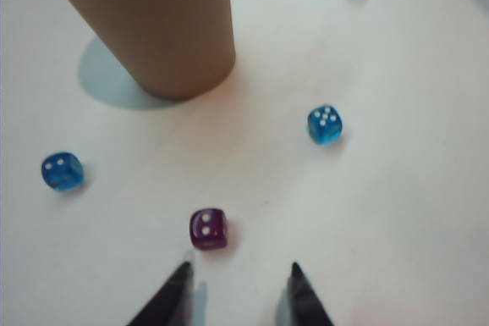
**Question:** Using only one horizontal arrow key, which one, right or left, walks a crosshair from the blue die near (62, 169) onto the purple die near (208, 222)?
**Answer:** Right

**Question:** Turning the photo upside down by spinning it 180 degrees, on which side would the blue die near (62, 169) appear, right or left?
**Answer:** Right

